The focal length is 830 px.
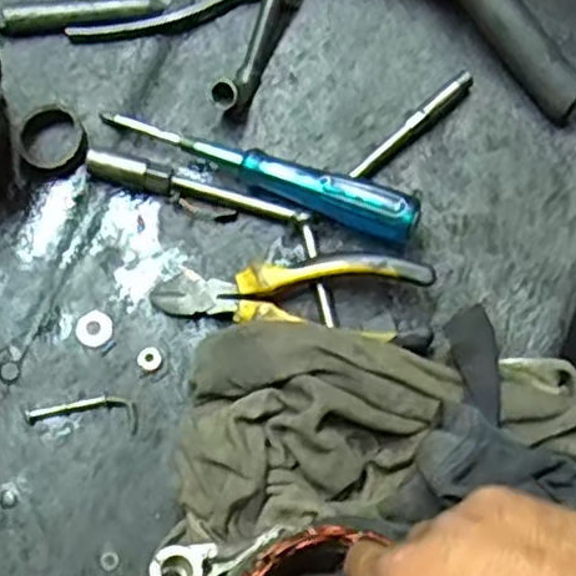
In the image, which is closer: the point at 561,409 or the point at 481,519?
the point at 481,519

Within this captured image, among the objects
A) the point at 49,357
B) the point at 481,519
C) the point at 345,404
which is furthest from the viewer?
the point at 49,357

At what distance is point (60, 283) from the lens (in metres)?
0.488

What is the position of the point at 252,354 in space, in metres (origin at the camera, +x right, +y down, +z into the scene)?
(-0.019, 0.036, 0.442)

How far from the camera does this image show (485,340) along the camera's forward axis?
44.7 centimetres

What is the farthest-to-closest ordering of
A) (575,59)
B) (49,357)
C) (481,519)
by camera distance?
(575,59) > (49,357) > (481,519)

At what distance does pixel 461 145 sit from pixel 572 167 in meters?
0.069

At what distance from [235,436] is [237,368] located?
3.7cm

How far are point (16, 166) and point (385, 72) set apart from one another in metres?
0.233

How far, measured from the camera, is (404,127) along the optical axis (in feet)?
1.630

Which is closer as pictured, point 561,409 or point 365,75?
point 561,409

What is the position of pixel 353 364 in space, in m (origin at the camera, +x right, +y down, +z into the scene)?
(0.035, 0.041, 0.438)

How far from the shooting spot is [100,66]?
519 mm

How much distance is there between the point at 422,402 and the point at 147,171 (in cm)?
20.7

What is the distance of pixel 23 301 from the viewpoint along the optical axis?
485 mm

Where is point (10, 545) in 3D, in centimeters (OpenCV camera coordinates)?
(-15.2, 14.1, 45.0)

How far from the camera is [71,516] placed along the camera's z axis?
0.457 metres

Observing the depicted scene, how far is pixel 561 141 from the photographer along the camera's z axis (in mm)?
514

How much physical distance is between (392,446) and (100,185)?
0.233 m

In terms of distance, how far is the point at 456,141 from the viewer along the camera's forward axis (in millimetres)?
515

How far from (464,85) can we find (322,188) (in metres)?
0.118

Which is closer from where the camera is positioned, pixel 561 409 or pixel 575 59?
pixel 561 409

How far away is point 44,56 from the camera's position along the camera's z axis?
0.516 metres
